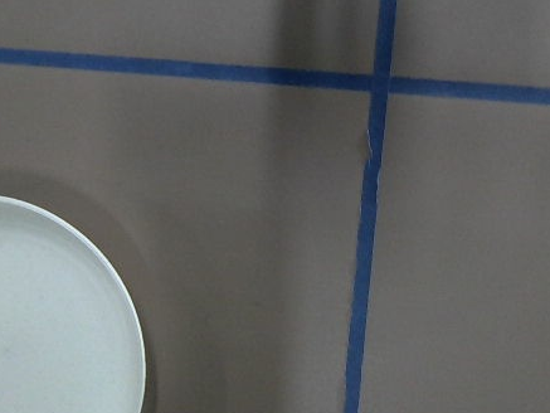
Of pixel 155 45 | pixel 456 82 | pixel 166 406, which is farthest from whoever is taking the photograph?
pixel 166 406

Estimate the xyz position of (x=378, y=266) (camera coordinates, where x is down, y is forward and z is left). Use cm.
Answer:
(3.6, 35.4, -6.3)

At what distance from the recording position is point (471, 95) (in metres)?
0.337

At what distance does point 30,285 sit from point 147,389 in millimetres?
101

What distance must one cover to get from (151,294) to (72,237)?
0.198 ft

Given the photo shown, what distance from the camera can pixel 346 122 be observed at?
13.72 inches

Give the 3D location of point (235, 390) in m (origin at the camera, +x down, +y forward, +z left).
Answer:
(0.116, 0.374, 0.024)

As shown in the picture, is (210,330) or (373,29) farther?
(210,330)

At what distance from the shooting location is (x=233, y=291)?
0.368m

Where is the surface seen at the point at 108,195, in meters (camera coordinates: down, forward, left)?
(-0.007, 0.374, 0.105)

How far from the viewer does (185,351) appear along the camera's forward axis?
377mm

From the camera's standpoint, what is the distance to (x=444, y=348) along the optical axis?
35.3cm

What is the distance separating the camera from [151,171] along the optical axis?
1.208 ft

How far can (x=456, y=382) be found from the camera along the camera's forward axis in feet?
1.162

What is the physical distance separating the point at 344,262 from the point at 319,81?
0.366ft

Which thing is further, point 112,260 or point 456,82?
point 112,260

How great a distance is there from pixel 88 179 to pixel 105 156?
0.018m

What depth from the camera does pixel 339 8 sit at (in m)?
0.343

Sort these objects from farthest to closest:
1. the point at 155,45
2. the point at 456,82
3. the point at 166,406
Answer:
1. the point at 166,406
2. the point at 155,45
3. the point at 456,82

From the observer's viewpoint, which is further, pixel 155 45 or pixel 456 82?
pixel 155 45

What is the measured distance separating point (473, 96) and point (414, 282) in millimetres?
117

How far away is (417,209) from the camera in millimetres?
348

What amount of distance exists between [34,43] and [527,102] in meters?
0.306
